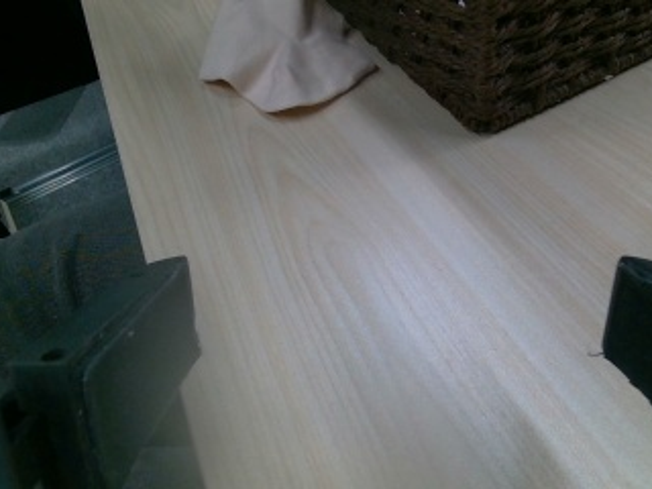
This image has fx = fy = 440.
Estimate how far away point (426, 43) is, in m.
0.21
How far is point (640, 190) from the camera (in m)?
0.18
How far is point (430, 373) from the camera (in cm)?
14.6
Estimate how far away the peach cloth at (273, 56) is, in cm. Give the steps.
Physical span ≈ 10.2 cm
Edges: (204, 56), (367, 56)
Span in pixels = 367 − 204 = 163 px
Distance = focal length × physical span / span in pixels = 440 × 10.2 / 163 = 27.5 cm
